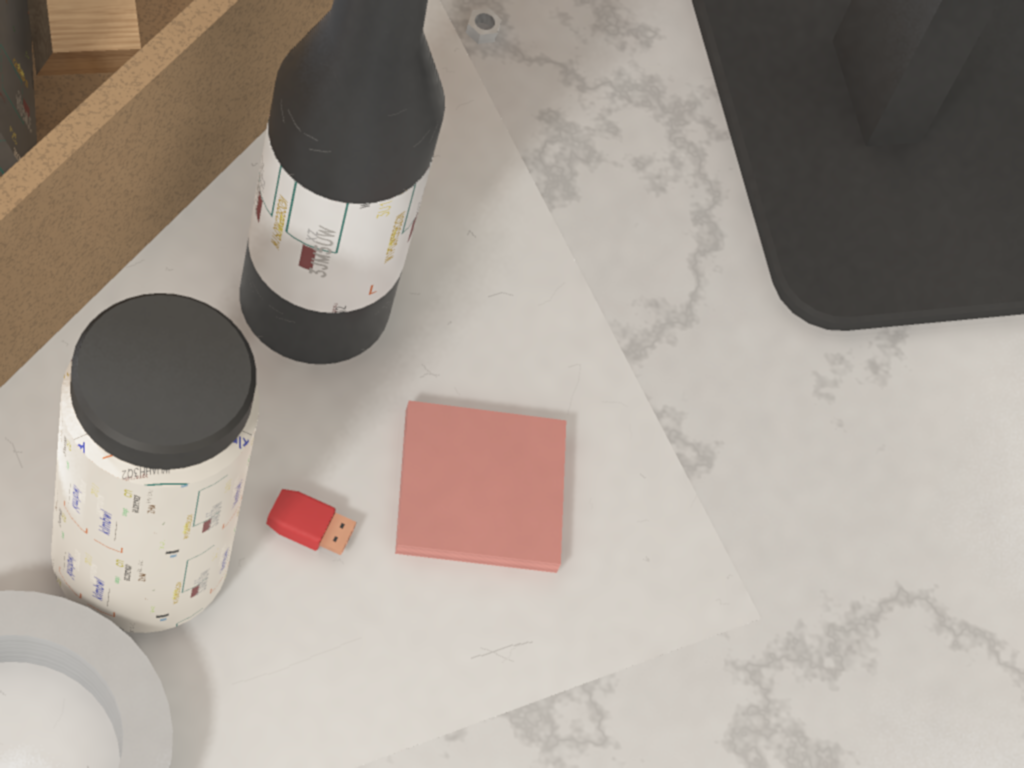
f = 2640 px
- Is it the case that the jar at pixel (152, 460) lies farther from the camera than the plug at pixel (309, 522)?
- no
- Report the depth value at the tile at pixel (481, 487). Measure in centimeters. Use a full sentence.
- Measured from the camera, the tile at pixel (481, 487) is 100.2 cm away.
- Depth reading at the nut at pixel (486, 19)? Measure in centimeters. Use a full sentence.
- The camera sees the nut at pixel (486, 19) at a depth of 111.7 cm.
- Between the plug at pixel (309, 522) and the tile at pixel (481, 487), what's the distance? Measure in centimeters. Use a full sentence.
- Measured point to point, the plug at pixel (309, 522) and the tile at pixel (481, 487) are 6.8 cm apart.
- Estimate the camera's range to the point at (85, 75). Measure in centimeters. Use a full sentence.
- Along the camera's viewing axis, the point at (85, 75) is 106.7 cm out.
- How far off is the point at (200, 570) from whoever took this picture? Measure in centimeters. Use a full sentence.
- The point at (200, 570) has a depth from the camera of 92.1 cm.
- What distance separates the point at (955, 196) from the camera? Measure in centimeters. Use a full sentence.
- Looking through the camera, the point at (955, 196) is about 110.7 cm away.
